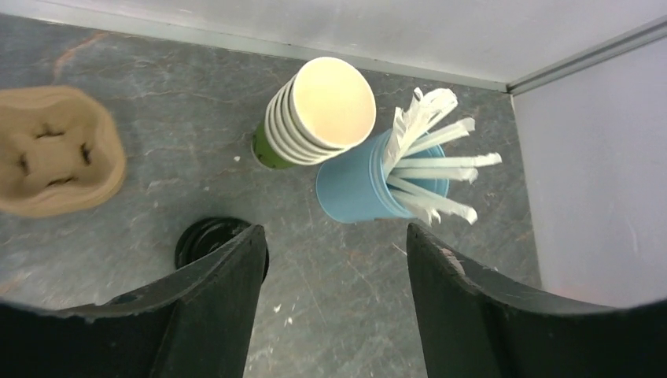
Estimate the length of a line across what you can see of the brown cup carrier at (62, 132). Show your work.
Actual span ≈ 11.2 cm
Edge pixels: (62, 87), (62, 213)
Span in pixels = 213 − 87 = 126 px
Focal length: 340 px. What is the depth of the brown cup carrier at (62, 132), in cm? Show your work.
Distance from the camera = focal length × actual span ÷ span in pixels = 340 × 11.2 ÷ 126 = 30.2 cm
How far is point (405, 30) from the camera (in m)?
0.53
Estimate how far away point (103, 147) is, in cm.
30.9
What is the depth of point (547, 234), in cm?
76.2
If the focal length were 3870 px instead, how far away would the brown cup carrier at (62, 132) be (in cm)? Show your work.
Distance from the camera = focal length × actual span ÷ span in pixels = 3870 × 11.2 ÷ 126 = 344.0 cm
